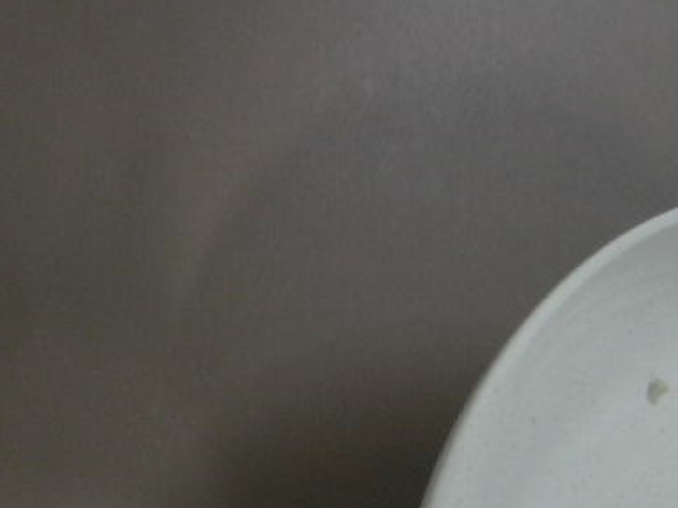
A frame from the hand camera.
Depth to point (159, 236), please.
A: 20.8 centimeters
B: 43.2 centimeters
A: 20.8 centimeters
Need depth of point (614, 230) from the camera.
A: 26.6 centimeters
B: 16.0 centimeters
A: 26.6 centimeters
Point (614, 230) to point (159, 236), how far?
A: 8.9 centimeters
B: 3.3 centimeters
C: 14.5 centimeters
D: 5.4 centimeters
C: 14.5 centimeters
